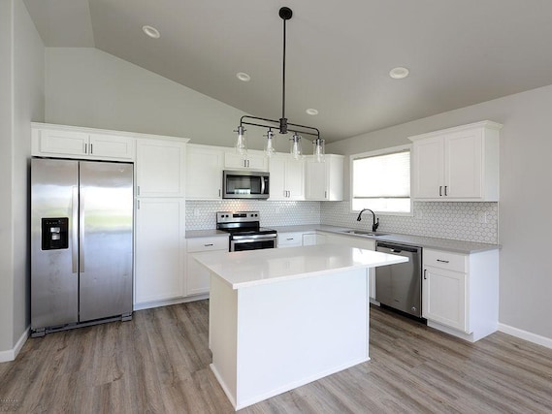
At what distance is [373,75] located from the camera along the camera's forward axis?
3154 mm

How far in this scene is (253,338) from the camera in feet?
6.75

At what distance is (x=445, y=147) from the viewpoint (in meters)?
3.33

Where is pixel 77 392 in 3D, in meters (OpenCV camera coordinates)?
(-1.44, 1.34, 2.11)

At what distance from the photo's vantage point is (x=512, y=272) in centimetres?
315

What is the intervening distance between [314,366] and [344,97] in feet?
9.96

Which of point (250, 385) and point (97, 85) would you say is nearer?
point (250, 385)

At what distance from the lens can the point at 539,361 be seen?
264 cm

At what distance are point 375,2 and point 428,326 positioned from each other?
10.7ft

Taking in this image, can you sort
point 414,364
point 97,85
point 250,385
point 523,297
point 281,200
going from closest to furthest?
1. point 250,385
2. point 414,364
3. point 523,297
4. point 97,85
5. point 281,200

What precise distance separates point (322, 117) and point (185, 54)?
2069mm

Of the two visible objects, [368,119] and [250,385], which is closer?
[250,385]

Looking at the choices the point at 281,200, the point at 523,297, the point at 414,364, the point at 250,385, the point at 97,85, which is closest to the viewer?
the point at 250,385

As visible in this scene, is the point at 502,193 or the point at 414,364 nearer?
the point at 414,364

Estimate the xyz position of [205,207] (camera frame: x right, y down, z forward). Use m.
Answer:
(-1.10, 0.01, 4.55)

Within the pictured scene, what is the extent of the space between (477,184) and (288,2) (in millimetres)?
2540

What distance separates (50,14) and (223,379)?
13.3 feet

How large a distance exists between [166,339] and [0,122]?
2.49 meters

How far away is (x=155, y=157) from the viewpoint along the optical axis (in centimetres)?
369

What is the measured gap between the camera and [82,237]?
3.11 m

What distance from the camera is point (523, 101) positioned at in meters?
3.02

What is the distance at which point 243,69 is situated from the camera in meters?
3.63

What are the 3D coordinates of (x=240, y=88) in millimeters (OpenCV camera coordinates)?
(-508, -1669, 4155)
